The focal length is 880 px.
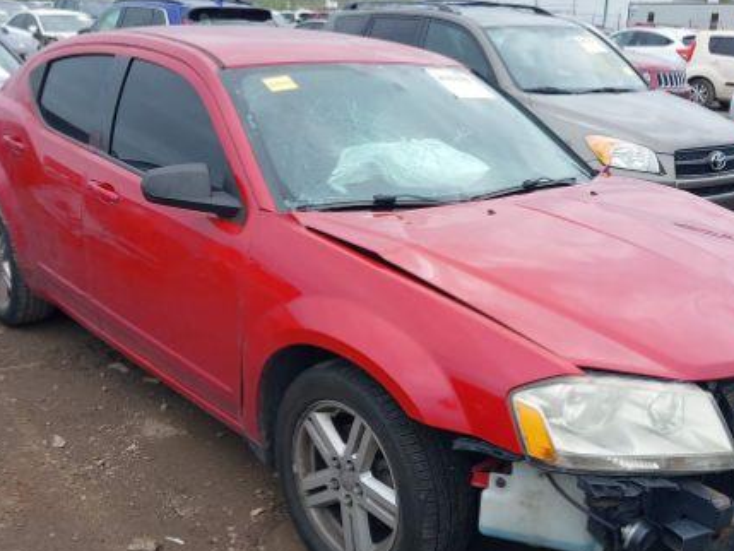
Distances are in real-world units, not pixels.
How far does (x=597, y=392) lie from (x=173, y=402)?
2552mm

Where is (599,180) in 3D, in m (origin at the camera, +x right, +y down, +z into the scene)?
(1.00, -0.41, 3.78)

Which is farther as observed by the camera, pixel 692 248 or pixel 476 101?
pixel 476 101

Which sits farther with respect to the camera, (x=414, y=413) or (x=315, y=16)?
(x=315, y=16)

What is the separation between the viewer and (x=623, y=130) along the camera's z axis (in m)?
6.80

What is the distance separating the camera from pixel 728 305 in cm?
255

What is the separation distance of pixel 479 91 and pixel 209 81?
127cm

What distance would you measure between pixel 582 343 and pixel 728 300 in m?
0.57

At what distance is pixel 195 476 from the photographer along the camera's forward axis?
3.62 metres

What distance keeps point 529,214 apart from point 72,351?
2.86m

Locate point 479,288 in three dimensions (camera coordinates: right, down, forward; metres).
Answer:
(0.32, 0.04, 2.52)

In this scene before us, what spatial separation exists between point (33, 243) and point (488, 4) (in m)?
5.84

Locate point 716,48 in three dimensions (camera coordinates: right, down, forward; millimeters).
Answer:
(6684, -4337, 16907)

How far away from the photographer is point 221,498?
11.4 ft

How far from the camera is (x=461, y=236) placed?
2850 millimetres

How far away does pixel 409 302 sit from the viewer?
2.53 metres

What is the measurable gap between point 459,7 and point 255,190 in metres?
5.85

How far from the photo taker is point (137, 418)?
13.5ft

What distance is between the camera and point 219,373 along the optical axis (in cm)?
329

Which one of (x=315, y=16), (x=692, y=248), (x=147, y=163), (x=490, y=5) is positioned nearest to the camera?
(x=692, y=248)

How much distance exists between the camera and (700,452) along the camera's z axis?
7.30 feet

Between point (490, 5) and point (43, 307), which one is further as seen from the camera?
point (490, 5)

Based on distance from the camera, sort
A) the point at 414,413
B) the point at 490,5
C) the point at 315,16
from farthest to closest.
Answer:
1. the point at 315,16
2. the point at 490,5
3. the point at 414,413
